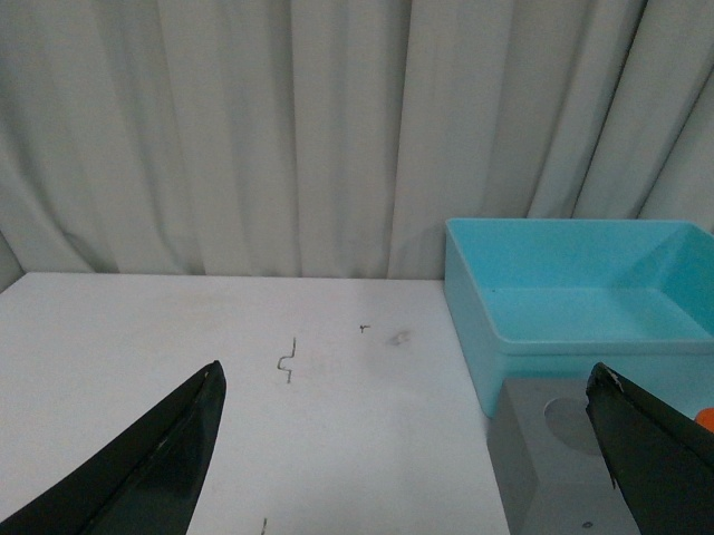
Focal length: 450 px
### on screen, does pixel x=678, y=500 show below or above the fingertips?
In the image, pixel x=678, y=500 is below the fingertips.

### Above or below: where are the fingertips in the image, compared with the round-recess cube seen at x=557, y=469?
The fingertips appear above the round-recess cube seen at x=557, y=469 in the image.

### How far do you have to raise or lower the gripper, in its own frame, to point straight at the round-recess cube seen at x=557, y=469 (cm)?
It's 17.9cm down in the gripper's frame.

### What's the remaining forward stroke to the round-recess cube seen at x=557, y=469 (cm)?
That'd be 10.4cm.

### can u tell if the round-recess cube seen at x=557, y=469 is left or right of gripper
Pretty sure it's right.

